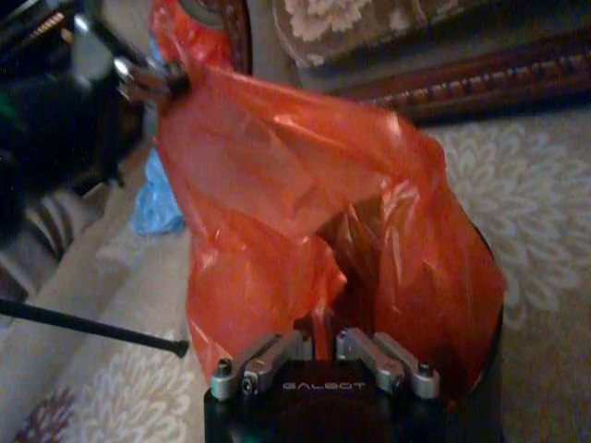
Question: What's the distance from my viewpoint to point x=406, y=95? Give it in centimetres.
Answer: Roughly 71.5 cm from the viewpoint.

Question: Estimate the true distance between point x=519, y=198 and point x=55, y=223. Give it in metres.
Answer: The distance is about 1.762 m.

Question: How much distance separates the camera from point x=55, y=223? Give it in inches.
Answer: That's 54.7 in.

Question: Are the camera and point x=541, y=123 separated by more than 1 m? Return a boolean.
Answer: false

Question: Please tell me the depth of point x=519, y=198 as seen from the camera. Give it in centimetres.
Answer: That's 59.1 cm.

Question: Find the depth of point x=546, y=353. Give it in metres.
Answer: Somewhere near 0.435 m.

